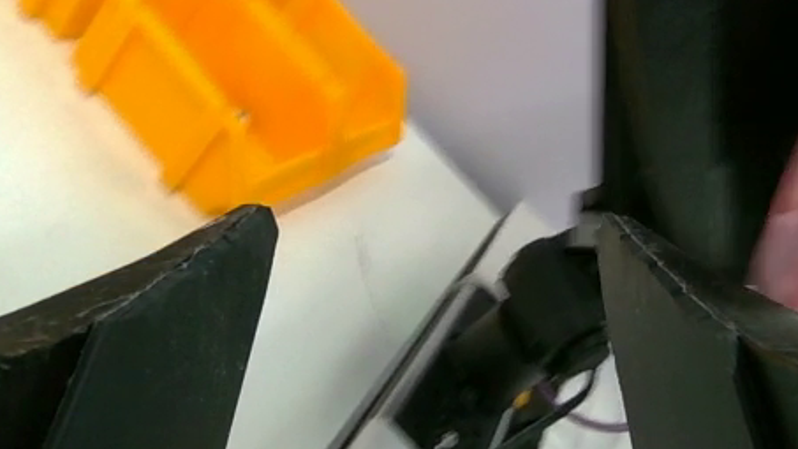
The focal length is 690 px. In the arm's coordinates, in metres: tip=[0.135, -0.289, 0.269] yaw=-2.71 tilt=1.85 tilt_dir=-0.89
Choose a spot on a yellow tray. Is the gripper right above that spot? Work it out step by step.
Yellow tray: at (210, 37)
Spot straight below the gripper: below the picture
Gap right in the picture: about -0.079 m
Gap up in the picture: about 0.394 m
Picture right, in the arm's axes = (cos(yaw), sin(yaw)) = (cos(-2.71), sin(-2.71)) = (-0.908, -0.418)
Picture up, in the arm's axes = (-sin(yaw), cos(yaw)) = (0.418, -0.908)
Move = gap right * picture right + gap up * picture up = -0.079 * (-0.908, -0.418) + 0.394 * (0.418, -0.908) = (0.236, -0.325) m
Target = tip + move = (0.135, -0.289) + (0.236, -0.325) = (0.371, -0.614) m
Distance to move = sqrt(0.236^2 + (-0.325)^2) = 0.402 m
Lined up (within 0.02 m)? 0.402 >= 0.02, so no
